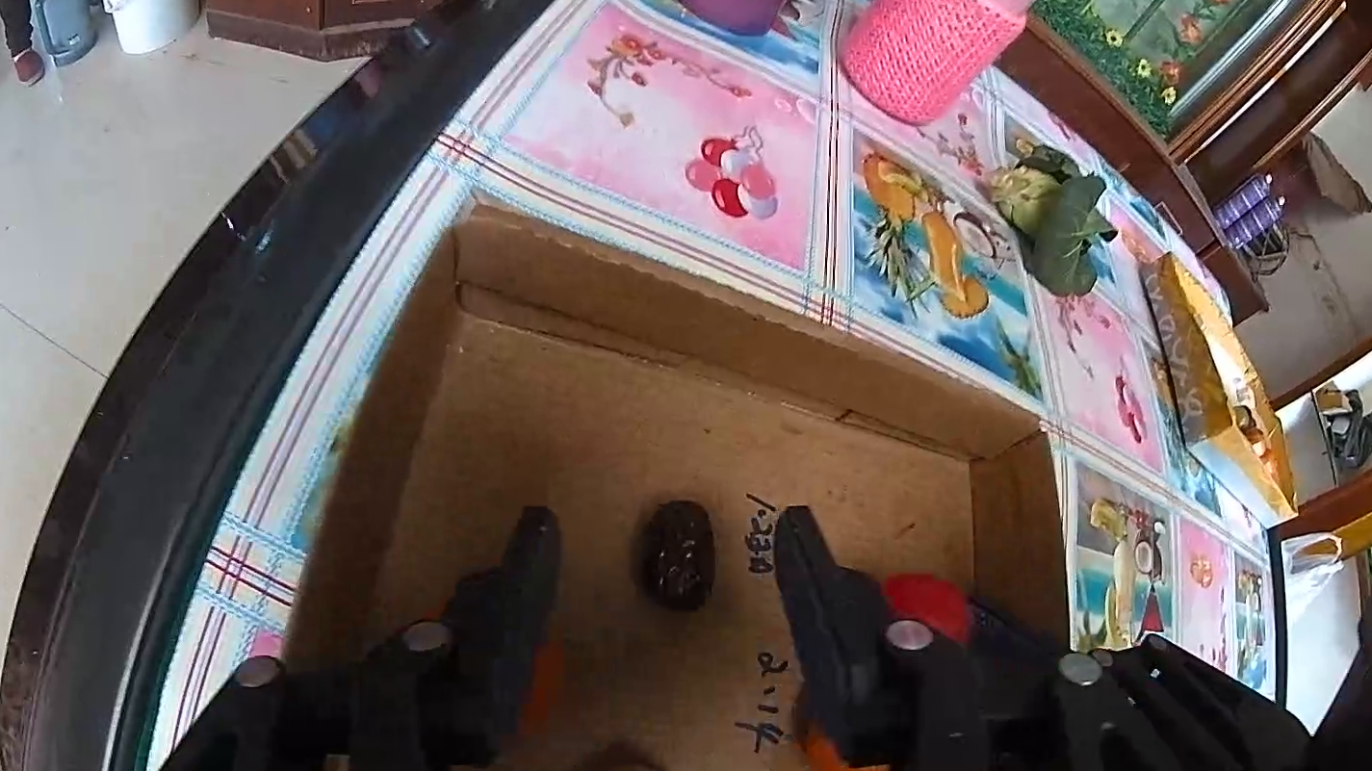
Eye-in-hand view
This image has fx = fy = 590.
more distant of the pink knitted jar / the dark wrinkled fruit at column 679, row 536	The pink knitted jar
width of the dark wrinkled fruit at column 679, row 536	19 mm
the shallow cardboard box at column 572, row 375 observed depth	163 mm
